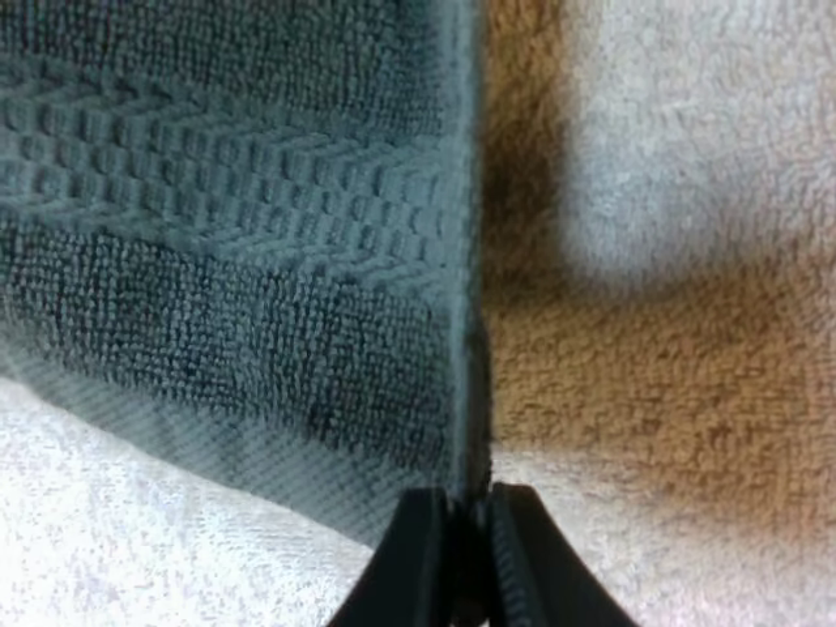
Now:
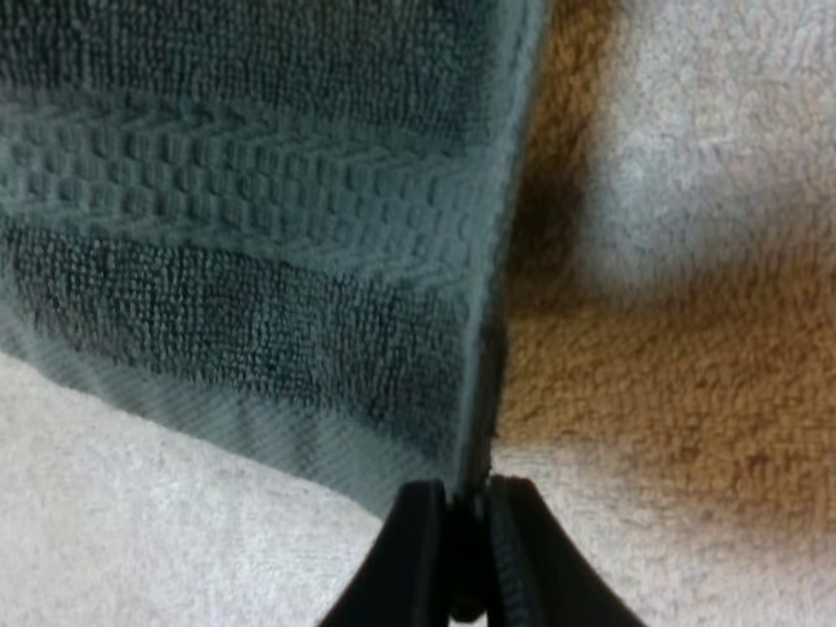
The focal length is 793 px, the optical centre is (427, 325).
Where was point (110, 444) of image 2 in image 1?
[66, 422]
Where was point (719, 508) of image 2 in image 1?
[681, 481]
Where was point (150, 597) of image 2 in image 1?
[109, 579]
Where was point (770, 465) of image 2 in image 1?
[731, 437]
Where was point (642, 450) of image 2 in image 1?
[604, 422]
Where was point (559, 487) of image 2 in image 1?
[522, 462]
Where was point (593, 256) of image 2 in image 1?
[556, 225]
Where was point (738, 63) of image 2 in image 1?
[701, 24]
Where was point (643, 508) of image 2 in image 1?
[605, 482]
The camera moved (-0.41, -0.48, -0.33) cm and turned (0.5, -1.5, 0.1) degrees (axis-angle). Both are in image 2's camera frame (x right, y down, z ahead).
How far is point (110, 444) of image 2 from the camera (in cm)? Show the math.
Match in image 1: (66, 422)
Lens distortion: small
Without the rotation = (66, 422) rotated by (-0.5, 1.5, -0.1) degrees = (91, 428)
Shift in x = 91 - 110 = -19 px
Pixels from centre = 91 - 427 = -336 px
Depth = (focal length * move right - pixels from centre * move ahead) / shift = (793 * (-0.41) - (-336) * (-0.33)) / (-19) = (-325.13 - 110.88) / (-19) = -436.01 / (-19) = 22.9 cm
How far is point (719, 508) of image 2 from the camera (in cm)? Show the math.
Match in image 1: (681, 481)
Lens distortion: small
Without the rotation = (681, 481) rotated by (-0.5, 1.5, -0.1) degrees = (705, 489)
Shift in y = 489 - 508 = -19 px
Pixels from centre = 489 - 325 = 164 px
Depth = (focal length * move down - pixels from centre * move ahead) / shift = (793 * (-0.48) - 164 * (-0.33)) / (-19) = (-380.64 - (-54.12)) / (-19) = -326.52 / (-19) = 17.2 cm
